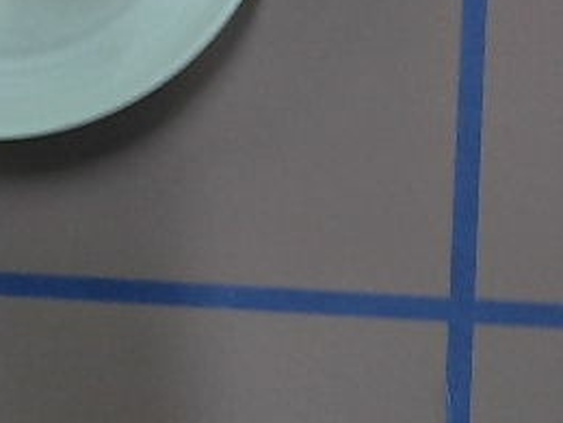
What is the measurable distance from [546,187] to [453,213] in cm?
4.0

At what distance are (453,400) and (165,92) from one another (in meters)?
0.17

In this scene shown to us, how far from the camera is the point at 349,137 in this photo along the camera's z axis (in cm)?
42.8

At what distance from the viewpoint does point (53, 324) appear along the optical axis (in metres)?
0.42

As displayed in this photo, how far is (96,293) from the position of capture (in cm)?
42.0

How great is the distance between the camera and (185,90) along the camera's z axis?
42.1 centimetres

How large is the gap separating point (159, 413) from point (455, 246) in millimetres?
142

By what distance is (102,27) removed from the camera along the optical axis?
412 mm

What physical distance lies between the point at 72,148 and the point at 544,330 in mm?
210

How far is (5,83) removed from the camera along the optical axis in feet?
1.33

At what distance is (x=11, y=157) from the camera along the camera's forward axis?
41.6cm

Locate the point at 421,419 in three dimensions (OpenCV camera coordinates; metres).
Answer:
(0.056, 0.085, 0.432)

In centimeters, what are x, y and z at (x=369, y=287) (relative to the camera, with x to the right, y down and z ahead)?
(3.6, 3.1, 43.0)

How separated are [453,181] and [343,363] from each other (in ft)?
0.29

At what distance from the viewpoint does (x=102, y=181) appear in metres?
0.42

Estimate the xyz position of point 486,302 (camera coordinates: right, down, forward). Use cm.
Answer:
(8.4, 3.7, 43.4)

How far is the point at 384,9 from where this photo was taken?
42.9 centimetres

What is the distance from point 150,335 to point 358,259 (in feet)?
0.30
